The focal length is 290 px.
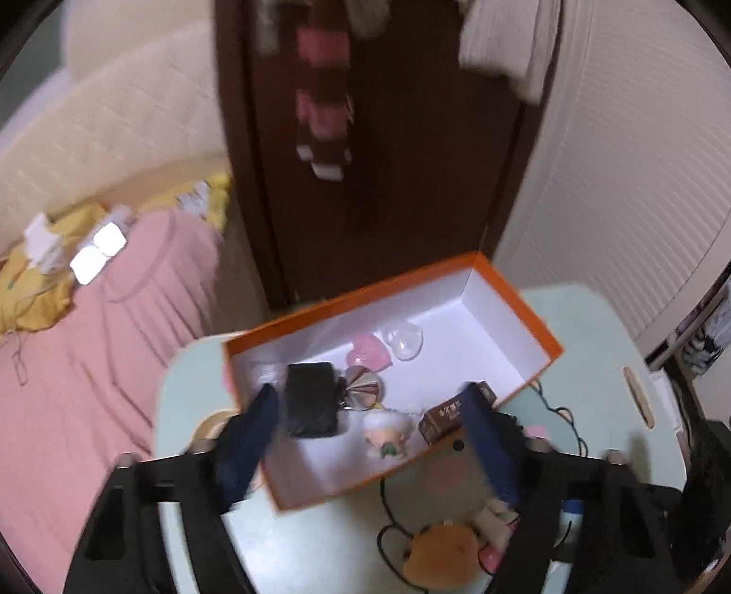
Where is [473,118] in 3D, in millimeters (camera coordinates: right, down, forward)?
(267, -451, 593)

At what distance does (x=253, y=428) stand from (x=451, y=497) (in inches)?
7.26

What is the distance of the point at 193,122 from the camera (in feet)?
1.571

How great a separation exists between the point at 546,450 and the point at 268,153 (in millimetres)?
713

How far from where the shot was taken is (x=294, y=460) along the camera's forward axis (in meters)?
0.197

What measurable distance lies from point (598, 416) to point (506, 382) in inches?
5.10

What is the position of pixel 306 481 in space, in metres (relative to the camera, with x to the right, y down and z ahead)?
(-0.046, 0.140, 0.186)

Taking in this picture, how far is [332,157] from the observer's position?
54.1 cm

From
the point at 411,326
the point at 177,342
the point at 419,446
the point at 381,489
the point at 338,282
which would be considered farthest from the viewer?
the point at 338,282

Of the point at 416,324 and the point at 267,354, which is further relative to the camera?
the point at 416,324

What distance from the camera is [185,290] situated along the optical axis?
423 millimetres

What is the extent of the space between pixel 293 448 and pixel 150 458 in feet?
0.736

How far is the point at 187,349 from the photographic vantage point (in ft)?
0.840

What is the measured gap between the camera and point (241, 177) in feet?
1.999

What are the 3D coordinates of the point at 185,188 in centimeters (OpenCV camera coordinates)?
(-43.4, -26.6, 56.8)

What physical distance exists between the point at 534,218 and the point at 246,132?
2.719 feet

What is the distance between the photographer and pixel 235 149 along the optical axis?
55.2 cm

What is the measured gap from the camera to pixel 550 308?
31.7cm

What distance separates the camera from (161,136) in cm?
47.1

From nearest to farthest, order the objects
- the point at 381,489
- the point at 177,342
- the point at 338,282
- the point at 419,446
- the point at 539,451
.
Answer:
the point at 539,451
the point at 381,489
the point at 419,446
the point at 177,342
the point at 338,282

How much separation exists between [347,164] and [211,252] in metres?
0.377

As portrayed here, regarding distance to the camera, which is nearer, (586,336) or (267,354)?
(267,354)

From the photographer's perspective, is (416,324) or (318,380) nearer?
(318,380)
